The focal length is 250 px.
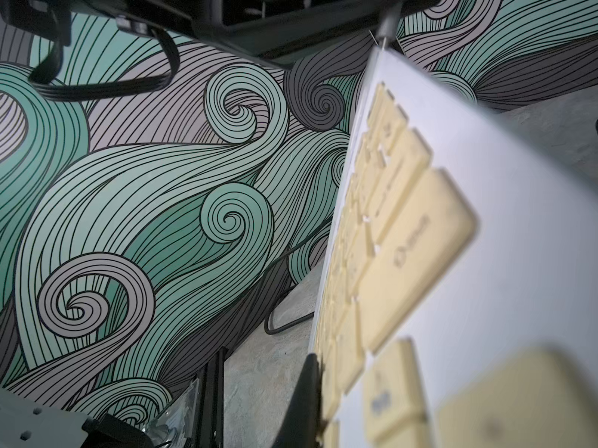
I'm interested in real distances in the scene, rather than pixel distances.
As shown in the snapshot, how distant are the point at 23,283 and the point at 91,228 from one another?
120mm

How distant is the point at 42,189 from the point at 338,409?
57.2 centimetres

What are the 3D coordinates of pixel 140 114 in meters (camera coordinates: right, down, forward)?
(-0.280, -0.183, 0.475)

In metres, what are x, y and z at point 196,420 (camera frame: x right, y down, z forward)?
(-0.154, 0.280, 0.401)

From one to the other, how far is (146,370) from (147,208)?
0.965 ft

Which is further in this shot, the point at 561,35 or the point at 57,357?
the point at 57,357

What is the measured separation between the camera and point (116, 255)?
0.486 m

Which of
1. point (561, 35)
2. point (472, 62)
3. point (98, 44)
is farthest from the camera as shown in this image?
point (472, 62)

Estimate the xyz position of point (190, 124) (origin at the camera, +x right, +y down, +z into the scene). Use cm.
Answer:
(-20.6, -17.8, 50.4)

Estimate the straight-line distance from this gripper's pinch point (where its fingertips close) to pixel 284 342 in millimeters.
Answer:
327

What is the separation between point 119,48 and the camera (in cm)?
45.7

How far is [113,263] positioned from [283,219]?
326 millimetres

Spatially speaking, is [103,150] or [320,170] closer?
[103,150]

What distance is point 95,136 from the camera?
1.498 feet

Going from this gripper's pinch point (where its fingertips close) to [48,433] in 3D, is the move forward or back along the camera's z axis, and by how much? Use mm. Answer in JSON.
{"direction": "forward", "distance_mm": 128}

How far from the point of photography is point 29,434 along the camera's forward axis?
0.217 metres

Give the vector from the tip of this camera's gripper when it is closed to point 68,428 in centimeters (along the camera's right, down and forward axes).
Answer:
(-20.1, 11.0, 13.6)

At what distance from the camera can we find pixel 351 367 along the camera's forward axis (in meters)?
0.067

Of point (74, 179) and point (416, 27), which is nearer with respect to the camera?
point (74, 179)

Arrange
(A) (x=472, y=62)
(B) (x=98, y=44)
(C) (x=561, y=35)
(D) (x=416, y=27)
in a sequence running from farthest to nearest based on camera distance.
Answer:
(D) (x=416, y=27) > (A) (x=472, y=62) > (B) (x=98, y=44) > (C) (x=561, y=35)

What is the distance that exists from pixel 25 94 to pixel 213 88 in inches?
10.75

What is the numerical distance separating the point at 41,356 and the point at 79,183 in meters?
0.281

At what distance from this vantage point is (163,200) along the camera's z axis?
502 mm

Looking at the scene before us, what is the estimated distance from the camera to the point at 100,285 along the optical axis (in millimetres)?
483

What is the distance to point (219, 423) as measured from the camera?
0.365 metres

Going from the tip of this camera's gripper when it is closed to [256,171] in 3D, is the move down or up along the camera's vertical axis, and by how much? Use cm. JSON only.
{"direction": "up", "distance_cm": 15.6}

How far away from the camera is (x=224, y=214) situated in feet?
1.772
